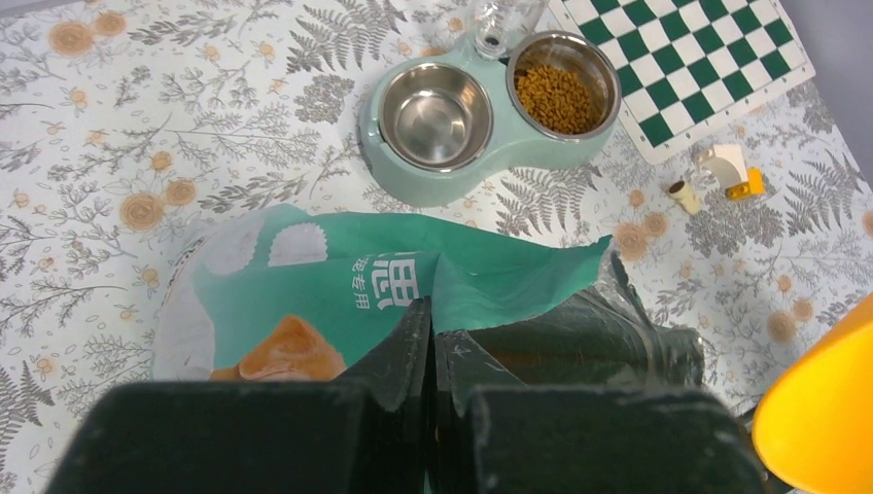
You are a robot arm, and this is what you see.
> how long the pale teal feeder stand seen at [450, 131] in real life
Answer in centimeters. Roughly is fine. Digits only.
30
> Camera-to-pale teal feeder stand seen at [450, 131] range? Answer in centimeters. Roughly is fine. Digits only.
49
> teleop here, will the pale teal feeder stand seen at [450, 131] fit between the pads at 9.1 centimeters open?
No.
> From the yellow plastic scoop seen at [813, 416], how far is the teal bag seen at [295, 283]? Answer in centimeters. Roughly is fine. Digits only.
17
